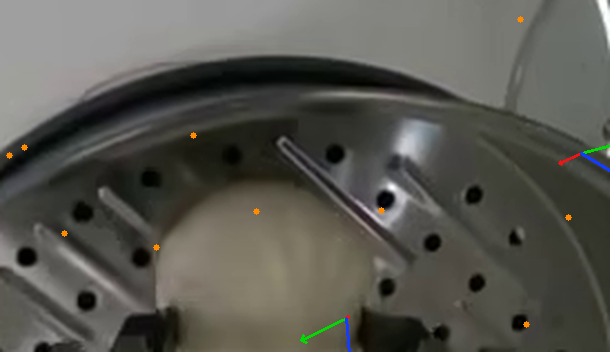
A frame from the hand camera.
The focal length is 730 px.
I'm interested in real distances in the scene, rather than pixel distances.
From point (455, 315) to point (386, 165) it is 7 cm.
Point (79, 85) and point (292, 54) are 11 cm apart.
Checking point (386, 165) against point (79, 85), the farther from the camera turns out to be point (79, 85).
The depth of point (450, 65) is 42 cm.
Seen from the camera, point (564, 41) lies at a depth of 44 cm.
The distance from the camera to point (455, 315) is 28 cm.
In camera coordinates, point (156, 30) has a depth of 37 cm.
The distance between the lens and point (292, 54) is 39 cm.
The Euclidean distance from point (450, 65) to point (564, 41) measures 7 cm.
